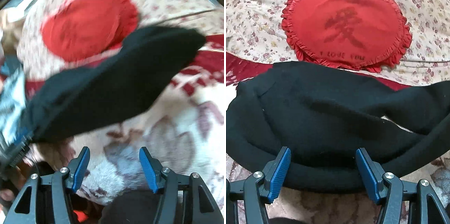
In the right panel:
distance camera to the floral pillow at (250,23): 38 centimeters
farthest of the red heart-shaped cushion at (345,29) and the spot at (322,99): The red heart-shaped cushion at (345,29)
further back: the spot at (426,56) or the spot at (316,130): The spot at (426,56)
